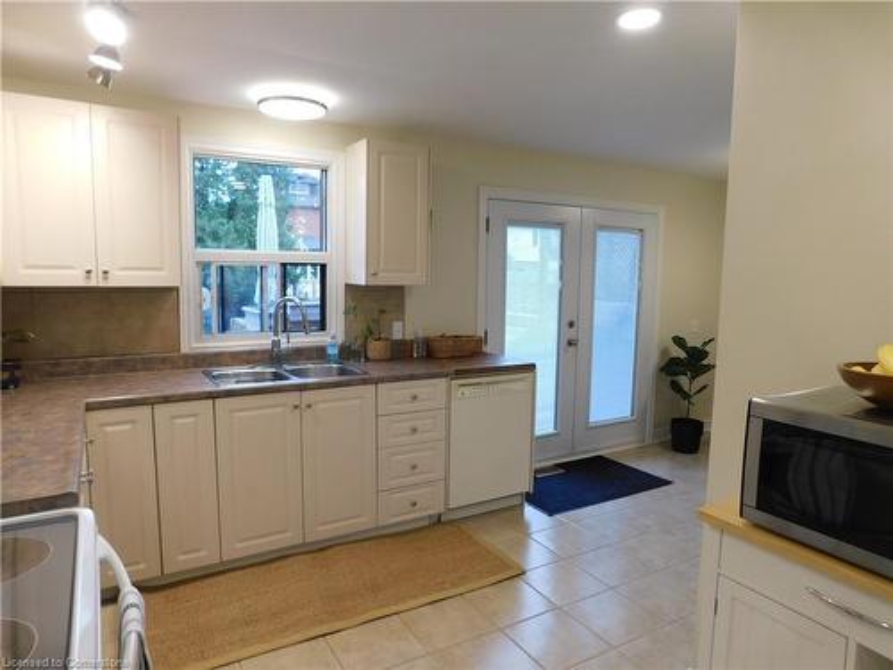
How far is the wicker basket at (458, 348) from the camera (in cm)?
379.1
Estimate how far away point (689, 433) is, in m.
4.863
